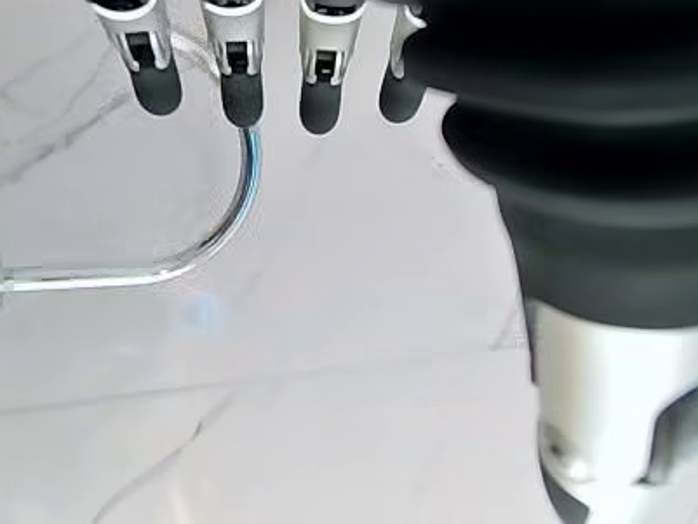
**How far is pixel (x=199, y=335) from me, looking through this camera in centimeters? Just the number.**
58.6

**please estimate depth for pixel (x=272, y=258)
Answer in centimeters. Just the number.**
61.8

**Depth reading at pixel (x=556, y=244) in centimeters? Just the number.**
6.5

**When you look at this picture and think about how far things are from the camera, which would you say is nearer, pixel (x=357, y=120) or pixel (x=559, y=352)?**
pixel (x=559, y=352)

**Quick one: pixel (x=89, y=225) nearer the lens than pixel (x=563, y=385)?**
Nope

